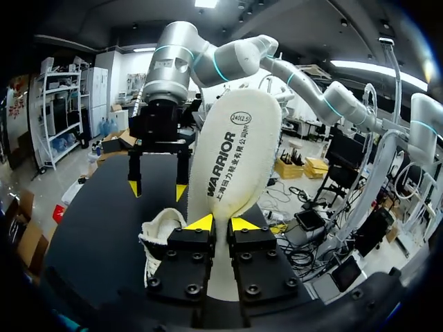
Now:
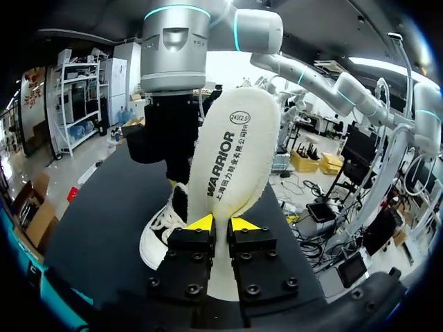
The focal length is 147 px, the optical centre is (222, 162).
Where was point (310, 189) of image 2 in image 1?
[296, 196]
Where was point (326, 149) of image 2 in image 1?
[309, 153]
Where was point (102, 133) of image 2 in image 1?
[84, 146]
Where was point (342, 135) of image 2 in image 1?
[325, 138]
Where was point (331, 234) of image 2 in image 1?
[321, 240]
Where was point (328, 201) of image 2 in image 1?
[316, 207]
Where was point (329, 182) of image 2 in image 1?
[315, 187]
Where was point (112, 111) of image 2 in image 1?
[93, 123]
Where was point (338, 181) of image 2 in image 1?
[325, 185]
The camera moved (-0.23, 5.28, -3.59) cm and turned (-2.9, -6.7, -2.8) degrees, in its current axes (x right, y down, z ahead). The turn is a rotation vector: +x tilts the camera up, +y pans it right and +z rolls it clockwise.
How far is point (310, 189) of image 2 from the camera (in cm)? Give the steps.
Same point in image 1: (296, 196)
Lens distortion: too large to triangulate
Depth ≈ 178.4 cm
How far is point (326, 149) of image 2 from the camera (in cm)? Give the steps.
Same point in image 1: (309, 153)
Lens distortion: too large to triangulate
Depth ≈ 318.2 cm
